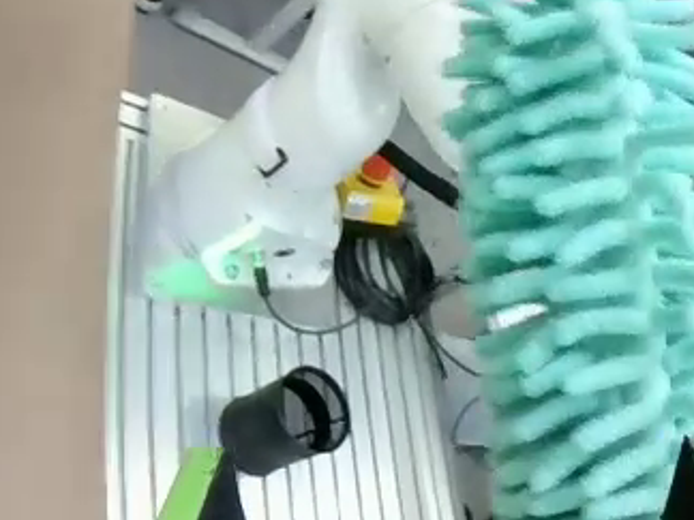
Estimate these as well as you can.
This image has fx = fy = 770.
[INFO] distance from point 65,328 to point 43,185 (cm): 13.0
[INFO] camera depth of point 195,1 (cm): 230.5
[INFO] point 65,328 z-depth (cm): 55.9
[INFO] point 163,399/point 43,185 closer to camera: point 43,185
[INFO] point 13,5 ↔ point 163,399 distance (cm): 41.1
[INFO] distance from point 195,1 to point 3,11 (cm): 174.2
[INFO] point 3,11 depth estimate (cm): 66.6
